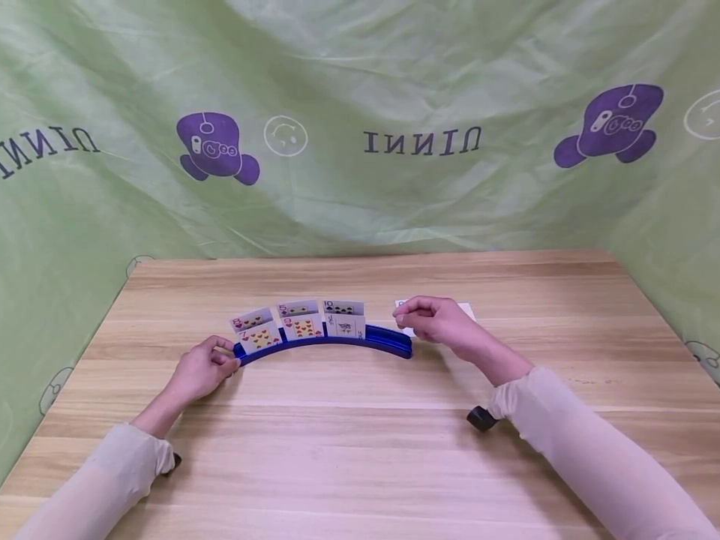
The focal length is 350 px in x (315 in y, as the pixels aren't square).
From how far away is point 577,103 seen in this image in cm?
54.9

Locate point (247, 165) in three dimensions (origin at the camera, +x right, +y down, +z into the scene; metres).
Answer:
(-0.190, -0.195, 0.571)

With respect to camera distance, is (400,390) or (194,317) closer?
(400,390)

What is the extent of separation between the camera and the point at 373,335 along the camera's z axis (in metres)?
0.59

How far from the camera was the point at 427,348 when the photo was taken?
0.60 metres

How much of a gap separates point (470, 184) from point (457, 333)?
1.025ft

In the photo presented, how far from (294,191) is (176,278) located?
0.34 metres

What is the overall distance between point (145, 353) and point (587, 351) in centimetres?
73.9

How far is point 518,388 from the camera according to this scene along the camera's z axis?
425 mm

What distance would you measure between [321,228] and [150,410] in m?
0.44

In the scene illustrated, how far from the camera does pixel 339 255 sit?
2.532 ft

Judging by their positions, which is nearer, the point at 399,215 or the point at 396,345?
the point at 396,345

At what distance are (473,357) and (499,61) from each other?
0.43 metres

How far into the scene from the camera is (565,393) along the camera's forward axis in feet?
1.35

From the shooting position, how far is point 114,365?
0.56m

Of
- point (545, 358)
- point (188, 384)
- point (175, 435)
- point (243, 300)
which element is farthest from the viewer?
point (243, 300)

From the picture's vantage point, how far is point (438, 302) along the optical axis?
51.4cm

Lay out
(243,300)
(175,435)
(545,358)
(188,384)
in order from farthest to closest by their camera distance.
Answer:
(243,300) > (545,358) > (175,435) > (188,384)

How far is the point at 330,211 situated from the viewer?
0.66 m

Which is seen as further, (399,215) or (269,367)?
(399,215)

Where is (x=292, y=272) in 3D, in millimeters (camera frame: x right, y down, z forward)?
(-146, 7, 735)

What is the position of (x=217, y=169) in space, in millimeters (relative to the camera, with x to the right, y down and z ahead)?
(-242, -190, 566)

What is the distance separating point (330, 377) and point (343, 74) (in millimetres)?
491
